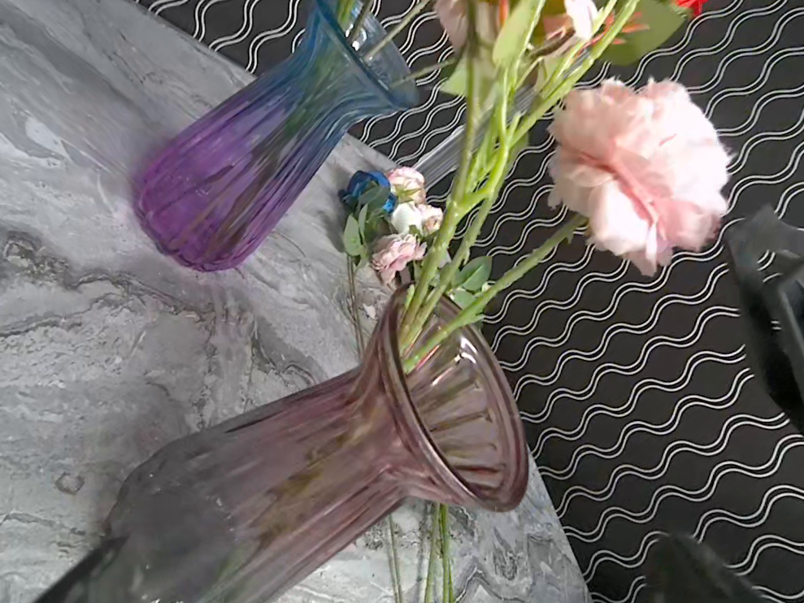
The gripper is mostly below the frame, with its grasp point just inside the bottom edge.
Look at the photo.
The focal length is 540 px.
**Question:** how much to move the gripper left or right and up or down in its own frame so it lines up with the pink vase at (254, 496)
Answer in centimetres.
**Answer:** 6.8 centimetres left; 11.5 centimetres down

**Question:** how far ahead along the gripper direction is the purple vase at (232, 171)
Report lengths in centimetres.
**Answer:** Approximately 32.2 centimetres

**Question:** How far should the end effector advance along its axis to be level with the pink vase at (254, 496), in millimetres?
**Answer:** Approximately 114 millimetres

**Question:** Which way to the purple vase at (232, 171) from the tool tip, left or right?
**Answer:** Left

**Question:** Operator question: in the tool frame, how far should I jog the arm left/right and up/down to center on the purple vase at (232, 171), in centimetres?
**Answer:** 12.5 centimetres left; 3.9 centimetres down

